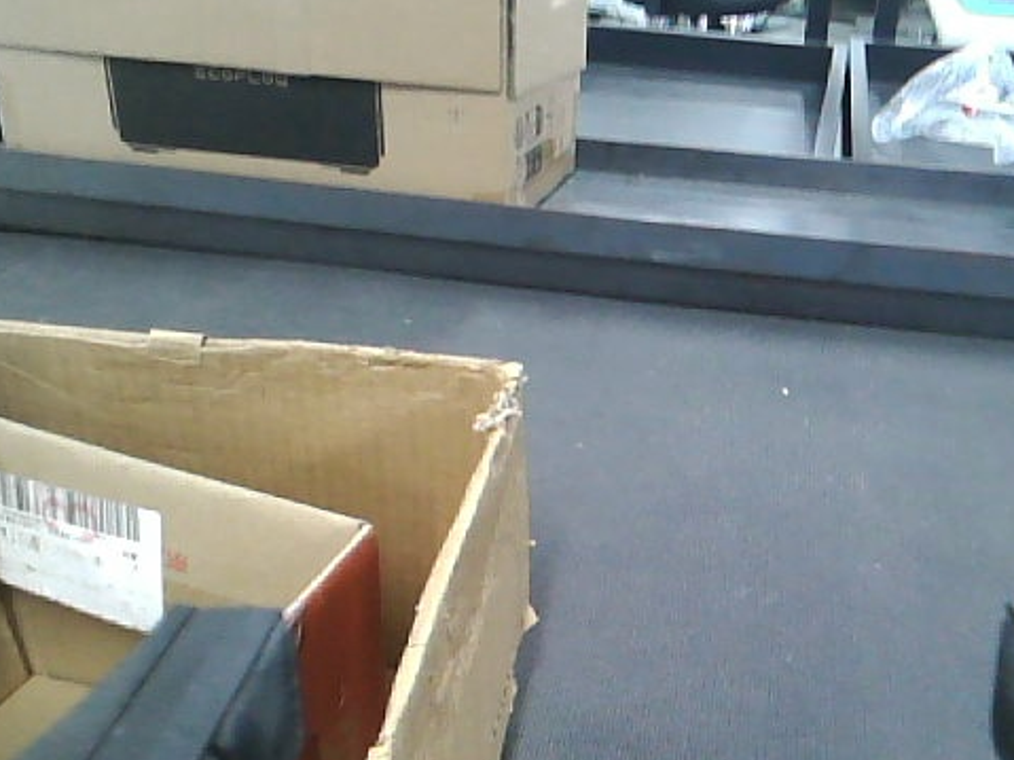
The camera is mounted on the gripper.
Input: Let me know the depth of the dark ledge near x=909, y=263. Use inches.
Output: Approximately 32.1 in.
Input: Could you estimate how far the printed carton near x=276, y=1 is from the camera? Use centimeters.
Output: I'd estimate 81.1 cm.
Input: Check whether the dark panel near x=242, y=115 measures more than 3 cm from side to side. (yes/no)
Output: Yes.
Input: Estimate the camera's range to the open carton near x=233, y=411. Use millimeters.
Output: Somewhere near 445 mm.
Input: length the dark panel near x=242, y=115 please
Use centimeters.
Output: Probably 23.3 cm.
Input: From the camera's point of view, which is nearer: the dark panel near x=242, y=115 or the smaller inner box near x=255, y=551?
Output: It looks like the smaller inner box is nearer.
